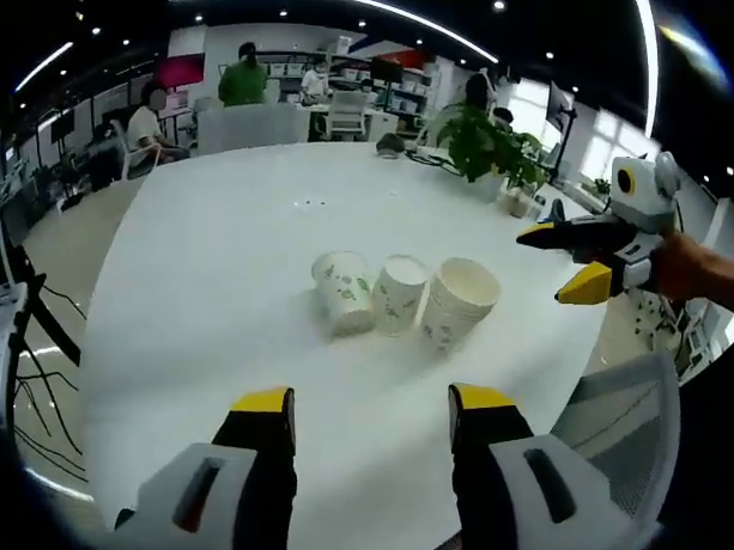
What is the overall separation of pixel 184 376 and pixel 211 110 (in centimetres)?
101.2

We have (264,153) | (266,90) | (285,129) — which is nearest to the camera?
(264,153)

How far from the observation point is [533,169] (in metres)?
0.63

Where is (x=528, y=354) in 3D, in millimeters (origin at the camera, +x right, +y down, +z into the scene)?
(247, 123, 317)

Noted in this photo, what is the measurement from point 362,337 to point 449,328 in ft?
0.36

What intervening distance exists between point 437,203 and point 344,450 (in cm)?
63.3

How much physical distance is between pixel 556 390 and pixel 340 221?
19.68 inches

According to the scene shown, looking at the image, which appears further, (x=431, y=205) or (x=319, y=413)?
(x=431, y=205)

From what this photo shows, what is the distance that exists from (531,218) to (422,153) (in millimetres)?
618

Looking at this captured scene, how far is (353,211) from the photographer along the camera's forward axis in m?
0.55

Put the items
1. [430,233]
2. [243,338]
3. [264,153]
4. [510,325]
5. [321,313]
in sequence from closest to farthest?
[243,338] → [321,313] → [510,325] → [430,233] → [264,153]

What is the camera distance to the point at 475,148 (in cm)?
66.6

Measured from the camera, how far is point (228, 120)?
769 mm

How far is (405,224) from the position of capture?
545 millimetres

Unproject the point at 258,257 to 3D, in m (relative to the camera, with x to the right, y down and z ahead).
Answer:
(-0.180, -0.028, 0.390)

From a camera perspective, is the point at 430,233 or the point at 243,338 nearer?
the point at 243,338

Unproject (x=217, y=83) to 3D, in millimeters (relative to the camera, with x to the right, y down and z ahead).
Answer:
(-2462, -3128, 2677)

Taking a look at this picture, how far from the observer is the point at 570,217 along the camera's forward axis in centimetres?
98.0

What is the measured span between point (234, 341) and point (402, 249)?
33.0 cm

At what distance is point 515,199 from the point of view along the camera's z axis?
2.380 ft

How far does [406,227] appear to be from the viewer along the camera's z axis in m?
0.53

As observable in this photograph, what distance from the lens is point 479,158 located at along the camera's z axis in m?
0.69

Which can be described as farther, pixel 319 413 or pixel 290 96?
pixel 290 96
